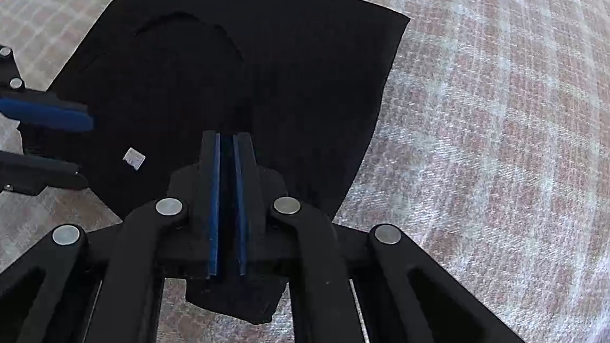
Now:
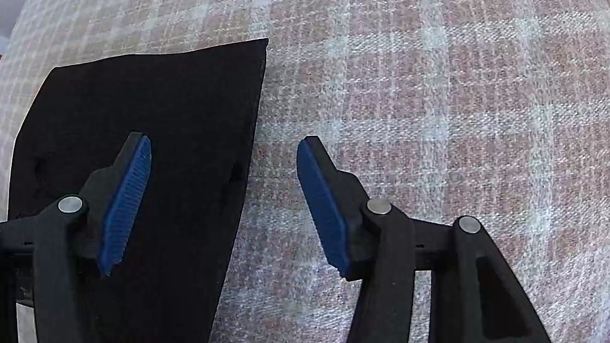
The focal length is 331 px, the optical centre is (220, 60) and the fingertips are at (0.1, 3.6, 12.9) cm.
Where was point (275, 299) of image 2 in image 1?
[385, 193]
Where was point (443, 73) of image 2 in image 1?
[505, 83]
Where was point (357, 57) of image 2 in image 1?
[461, 53]
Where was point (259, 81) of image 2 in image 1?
[398, 42]
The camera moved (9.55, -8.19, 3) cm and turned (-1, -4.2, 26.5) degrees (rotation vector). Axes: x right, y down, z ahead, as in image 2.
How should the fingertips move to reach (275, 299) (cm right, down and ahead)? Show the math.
Match in image 1: (385, 193)
Lens distortion: too large to triangulate
Depth ≈ 11.2 cm
Right of the camera ≈ 2.3 cm
Down from the camera ≈ 10.1 cm
Offset = (right, down, depth) − fingertips = (2.3, 10.1, 11.2) − (0.1, 3.6, 12.9) = (2.2, 6.5, -1.7) cm
Between the fingers? no
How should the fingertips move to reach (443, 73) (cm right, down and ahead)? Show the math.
Match in image 1: (505, 83)
Lens distortion: too large to triangulate
Depth ≈ 11.4 cm
Right of the camera ≈ 9.2 cm
Down from the camera ≈ 0.5 cm
Offset = (right, down, depth) − fingertips = (9.2, 0.5, 11.4) − (0.1, 3.6, 12.9) = (9.1, -3.1, -1.5) cm
Between the fingers? no
